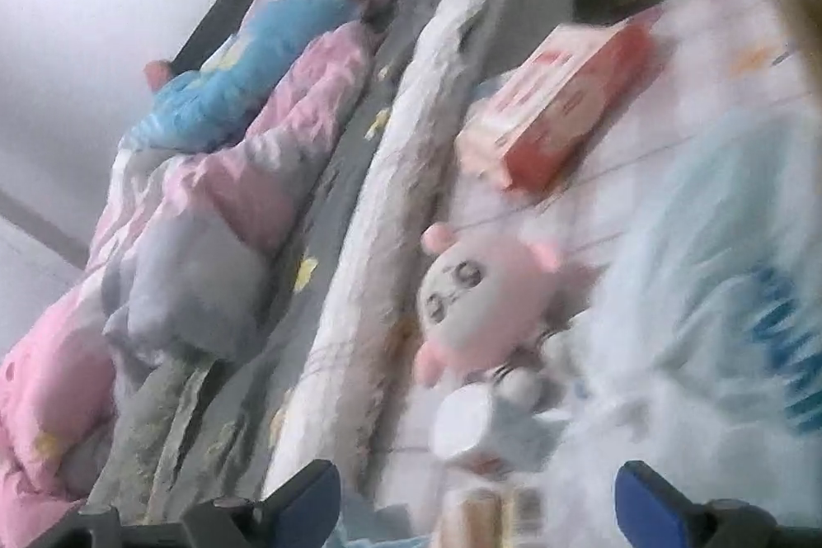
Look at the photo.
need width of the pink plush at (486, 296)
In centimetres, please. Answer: roughly 9 cm
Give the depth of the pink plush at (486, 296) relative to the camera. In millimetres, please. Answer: Roughly 397 mm from the viewpoint.
